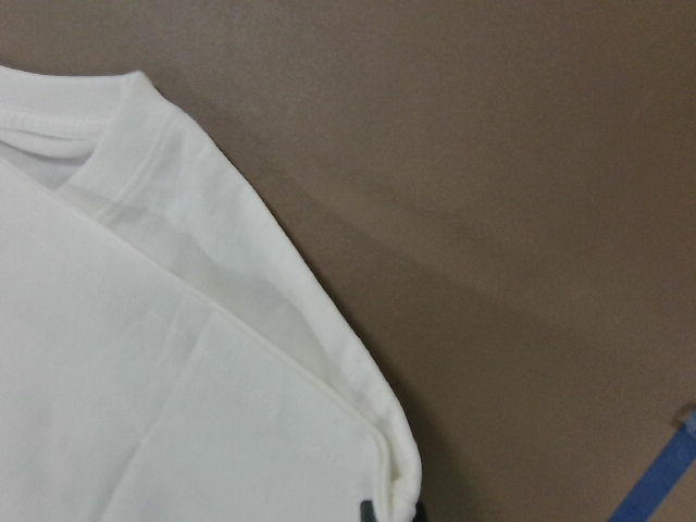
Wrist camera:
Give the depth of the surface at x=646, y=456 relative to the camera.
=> ~174 mm
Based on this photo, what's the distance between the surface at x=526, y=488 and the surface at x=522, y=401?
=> ~31 mm
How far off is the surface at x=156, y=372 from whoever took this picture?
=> ~206 mm
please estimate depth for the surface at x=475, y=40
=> ~189 mm
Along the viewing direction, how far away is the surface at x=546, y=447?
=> ~180 mm
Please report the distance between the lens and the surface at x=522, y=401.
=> ~182 mm
